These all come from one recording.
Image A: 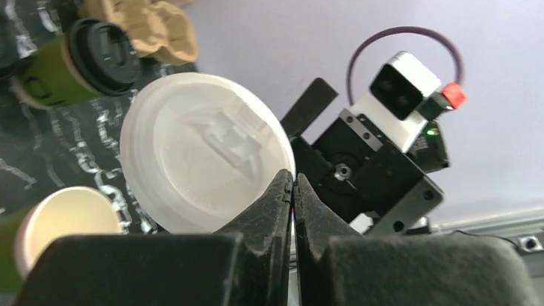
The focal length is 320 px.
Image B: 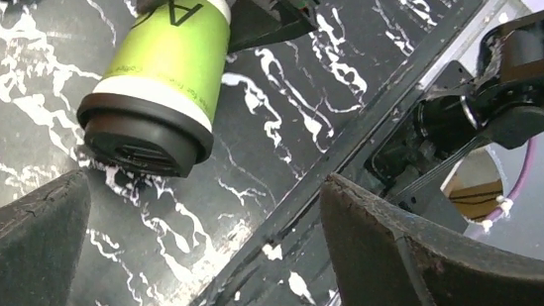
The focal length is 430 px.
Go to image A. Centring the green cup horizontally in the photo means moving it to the right.
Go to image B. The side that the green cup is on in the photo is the left.
